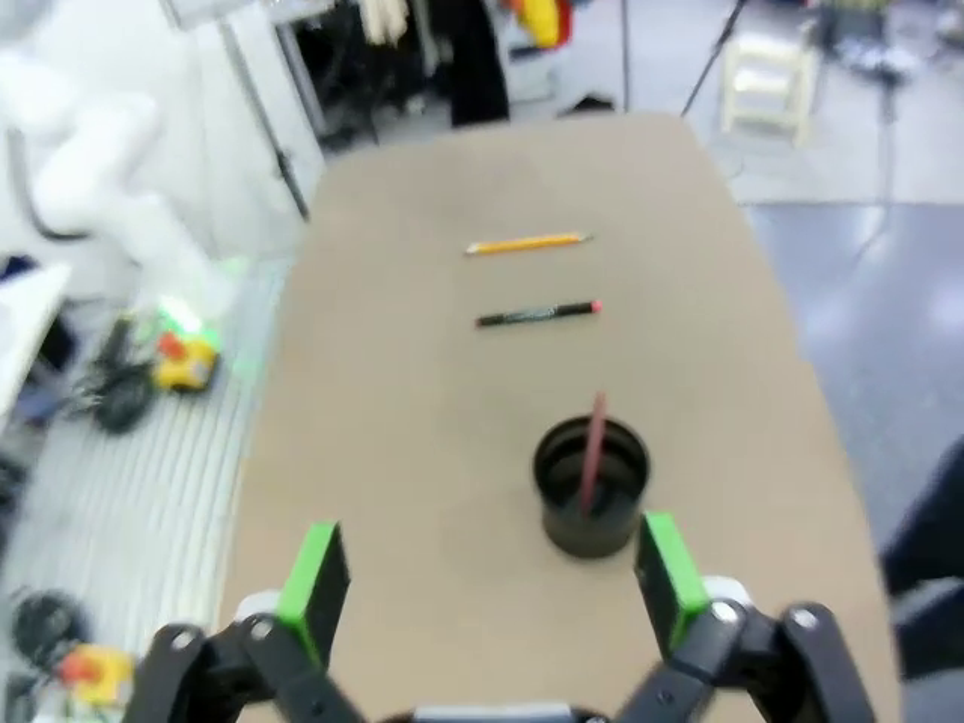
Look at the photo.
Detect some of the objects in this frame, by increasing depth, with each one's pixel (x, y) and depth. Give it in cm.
- black cup: [612, 520], 35.2 cm
- red pencil: [592, 454], 37.1 cm
- black marker: [532, 315], 57.5 cm
- yellow pencil: [527, 243], 64.7 cm
- white step stool: [761, 67], 240.4 cm

